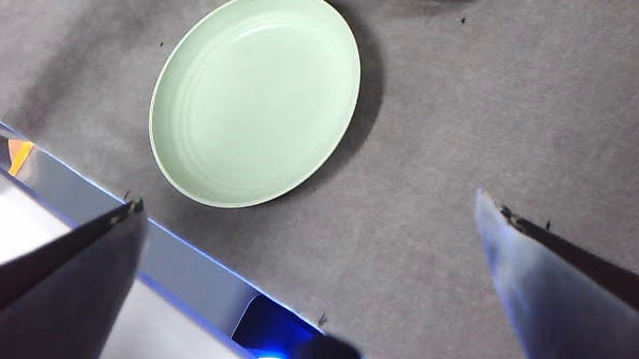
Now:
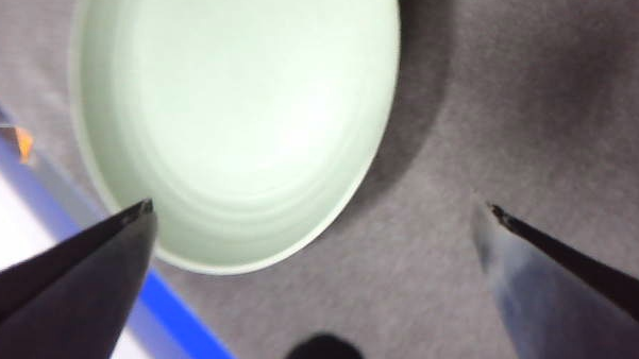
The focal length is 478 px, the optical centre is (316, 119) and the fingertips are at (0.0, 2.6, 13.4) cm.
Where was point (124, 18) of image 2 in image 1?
[186, 84]
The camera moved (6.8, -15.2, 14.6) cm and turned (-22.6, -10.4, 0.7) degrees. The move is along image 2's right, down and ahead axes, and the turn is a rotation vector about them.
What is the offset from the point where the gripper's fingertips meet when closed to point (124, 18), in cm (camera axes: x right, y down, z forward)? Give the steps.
In image 1: (186, 84)
Lens distortion: small
Without the rotation = (186, 84) rotated by (22.6, 10.4, -0.7) degrees = (266, -117)
Shift in x = 266 - 124 = 142 px
Pixels from centre = 266 - 316 = -50 px
Depth = (focal length * move right - pixels from centre * move ahead) / shift = (478 * 6.8 - (-50) * 14.6) / 142 = (3250.4 - (-730)) / 142 = 3980.4 / 142 = 28.0 cm
Right of the camera = (x - centre x) * depth / focal length = (124 - 316) * 28.0 / 478 = -11.2 cm
Down from the camera = (y - centre y) * depth / focal length = (18 - 119) * 28.0 / 478 = -5.9 cm
From the fingertips = (right, down, depth) - fingertips = (-11.2, -5.9, 28.0) - (0.0, 2.6, 13.4) = (-11.2, -8.5, 14.6) cm
Between the fingers? no
